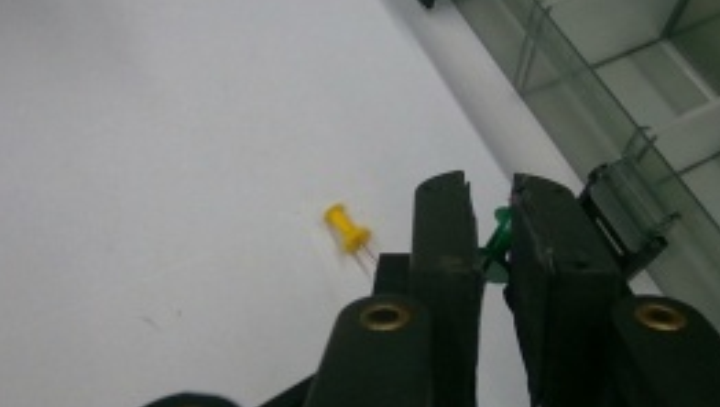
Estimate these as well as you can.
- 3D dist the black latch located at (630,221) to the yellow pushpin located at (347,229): 0.078m
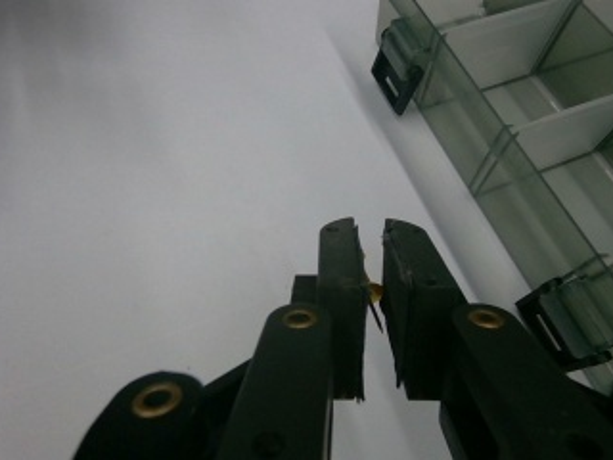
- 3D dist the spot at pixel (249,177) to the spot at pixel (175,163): 0.032m
